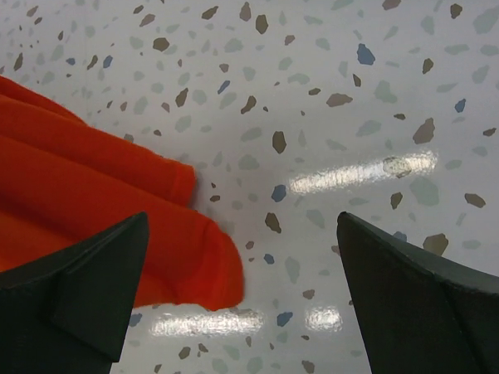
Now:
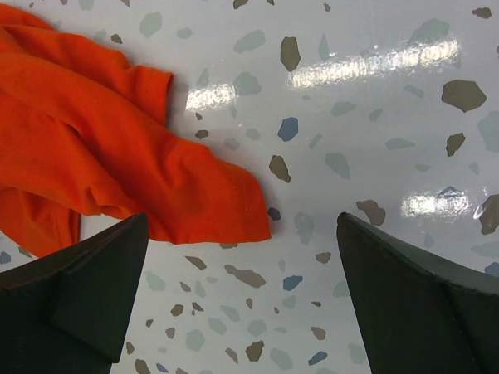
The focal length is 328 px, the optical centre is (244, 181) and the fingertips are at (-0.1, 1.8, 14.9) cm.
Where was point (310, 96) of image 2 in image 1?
[293, 170]
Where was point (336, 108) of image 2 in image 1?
[312, 178]
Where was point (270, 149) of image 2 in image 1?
[265, 208]
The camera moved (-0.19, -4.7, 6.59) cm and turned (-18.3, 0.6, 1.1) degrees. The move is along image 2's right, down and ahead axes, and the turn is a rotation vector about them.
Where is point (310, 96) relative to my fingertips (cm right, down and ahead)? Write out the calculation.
Match in image 1: (293, 170)
Lens distortion: small
Corrected for the turn = (293, 170) rotated by (18.3, -0.6, -1.1) degrees = (291, 59)
Shift in y = 59 − 96 = -37 px
Pixels from centre = 59 − 181 = -122 px
Depth = (focal length × move down − pixels from centre × move ahead) / shift = (328 × (-4.7) − (-122) × 6.59) / (-37) = (-1541.6 − (-803.98)) / (-37) = -737.62 / (-37) = 19.9 cm
Right of the camera = (x − centre x) × depth / focal length = (310 − 244) × 19.9 / 328 = 4.0 cm
Down from the camera = (y − centre y) × depth / focal length = (96 − 181) × 19.9 / 328 = -5.2 cm
From the fingertips = (right, down, depth) − fingertips = (4.0, -5.2, 19.9) − (-0.1, 1.8, 14.9) = (4.1, -7.0, 5.0) cm
Between the fingers? no
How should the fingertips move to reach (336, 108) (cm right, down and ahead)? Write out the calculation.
Match in image 1: (312, 178)
Lens distortion: small
Corrected for the turn = (312, 178) rotated by (18.3, -0.6, -1.1) degrees = (311, 68)
Shift in y = 68 − 108 = -40 px
Pixels from centre = 68 − 181 = -113 px
Depth = (focal length × move down − pixels from centre × move ahead) / shift = (328 × (-4.7) − (-113) × 6.59) / (-40) = (-1541.6 − (-744.67)) / (-40) = -796.93 / (-40) = 19.9 cm
Right of the camera = (x − centre x) × depth / focal length = (336 − 244) × 19.9 / 328 = 5.6 cm
Down from the camera = (y − centre y) × depth / focal length = (108 − 181) × 19.9 / 328 = -4.4 cm
From the fingertips = (right, down, depth) − fingertips = (5.6, -4.4, 19.9) − (-0.1, 1.8, 14.9) = (5.7, -6.2, 5.0) cm
Between the fingers? no
